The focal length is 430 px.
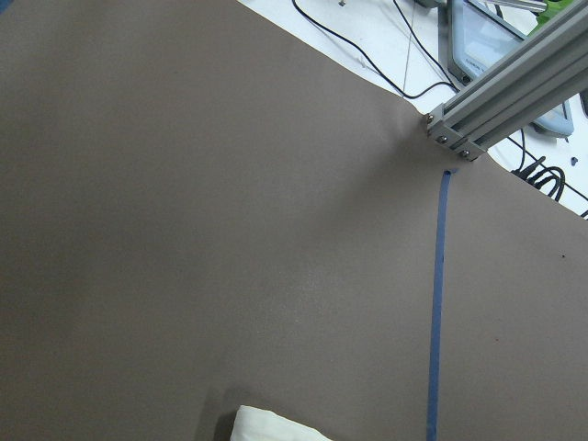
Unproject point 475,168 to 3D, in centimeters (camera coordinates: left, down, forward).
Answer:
(-20.1, -6.0, 47.4)

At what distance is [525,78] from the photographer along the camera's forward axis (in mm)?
372

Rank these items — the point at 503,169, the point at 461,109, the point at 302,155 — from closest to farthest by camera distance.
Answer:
the point at 302,155 < the point at 461,109 < the point at 503,169

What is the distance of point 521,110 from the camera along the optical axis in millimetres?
402

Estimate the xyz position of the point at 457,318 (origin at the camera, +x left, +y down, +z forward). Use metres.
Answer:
(-0.143, 0.084, 0.377)

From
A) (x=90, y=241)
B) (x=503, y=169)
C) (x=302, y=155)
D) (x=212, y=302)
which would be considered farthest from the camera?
(x=503, y=169)

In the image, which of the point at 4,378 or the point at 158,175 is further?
the point at 158,175

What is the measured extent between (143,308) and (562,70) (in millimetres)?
378

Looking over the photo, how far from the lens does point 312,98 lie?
397 millimetres

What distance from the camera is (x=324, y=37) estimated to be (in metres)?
0.614

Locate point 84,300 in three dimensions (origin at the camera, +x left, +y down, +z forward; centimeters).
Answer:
(12.1, 4.5, 24.5)

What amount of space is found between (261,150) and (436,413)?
24.8 centimetres

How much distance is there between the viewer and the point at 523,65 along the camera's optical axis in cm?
36.2

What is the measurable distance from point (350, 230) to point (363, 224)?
16 millimetres

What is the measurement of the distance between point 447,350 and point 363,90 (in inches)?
10.29

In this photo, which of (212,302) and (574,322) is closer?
(212,302)

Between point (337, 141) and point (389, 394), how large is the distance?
0.714 feet

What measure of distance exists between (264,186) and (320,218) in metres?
0.053

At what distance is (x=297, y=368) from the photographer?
289 millimetres

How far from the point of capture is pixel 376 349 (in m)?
0.324

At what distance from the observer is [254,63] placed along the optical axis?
0.379 m

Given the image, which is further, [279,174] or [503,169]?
[503,169]

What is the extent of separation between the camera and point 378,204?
1.265ft
